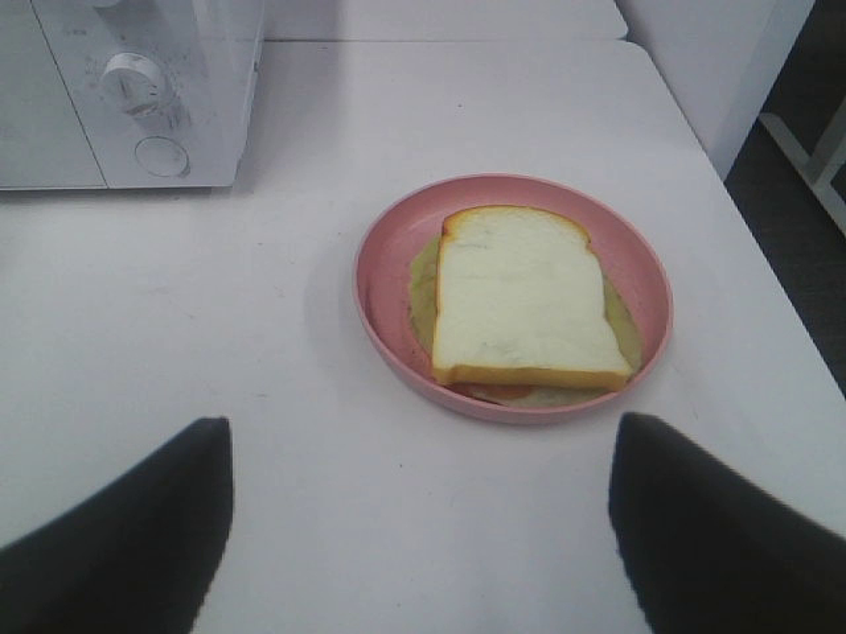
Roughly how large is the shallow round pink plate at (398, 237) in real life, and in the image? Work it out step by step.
Physical span ~ 20.6 cm
Opposite edges: (356, 299), (670, 299)
Apparent span = 670 - 356 = 314 px
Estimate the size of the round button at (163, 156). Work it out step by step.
Physical span ~ 3.5 cm
Opposite edges: (136, 156), (187, 156)
Apparent span = 187 - 136 = 51 px
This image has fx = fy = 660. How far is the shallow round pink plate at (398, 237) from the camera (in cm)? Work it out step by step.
Depth = focal length * physical span / apparent span = 660 * 20.6 / 314 = 43.3 cm
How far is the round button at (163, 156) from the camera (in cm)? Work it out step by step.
Depth = focal length * physical span / apparent span = 660 * 3.5 / 51 = 45.3 cm
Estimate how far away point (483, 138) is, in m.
0.589
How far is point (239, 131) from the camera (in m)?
0.521
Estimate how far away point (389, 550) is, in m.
0.349
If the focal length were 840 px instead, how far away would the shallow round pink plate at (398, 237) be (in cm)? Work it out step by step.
Depth = focal length * physical span / apparent span = 840 * 20.6 / 314 = 55.1 cm
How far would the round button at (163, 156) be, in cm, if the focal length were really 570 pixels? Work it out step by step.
Depth = focal length * physical span / apparent span = 570 * 3.5 / 51 = 39.1 cm
